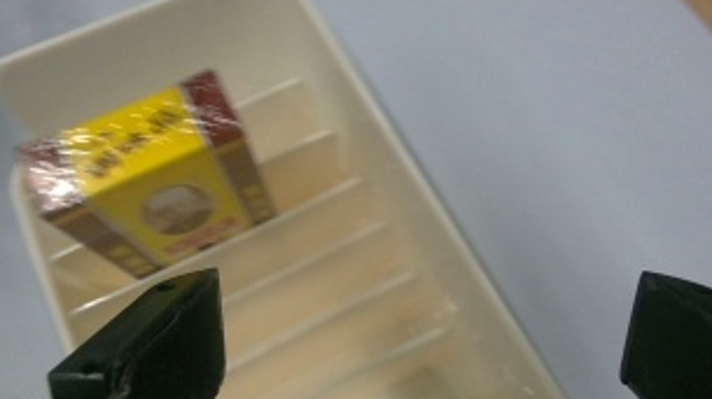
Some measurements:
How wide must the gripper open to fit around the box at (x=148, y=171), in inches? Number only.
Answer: 2.3
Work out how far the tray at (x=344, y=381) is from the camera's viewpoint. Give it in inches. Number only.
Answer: 8.8
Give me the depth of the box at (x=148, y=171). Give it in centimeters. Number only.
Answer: 14.0
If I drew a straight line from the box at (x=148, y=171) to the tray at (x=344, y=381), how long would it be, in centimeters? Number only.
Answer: 12.3
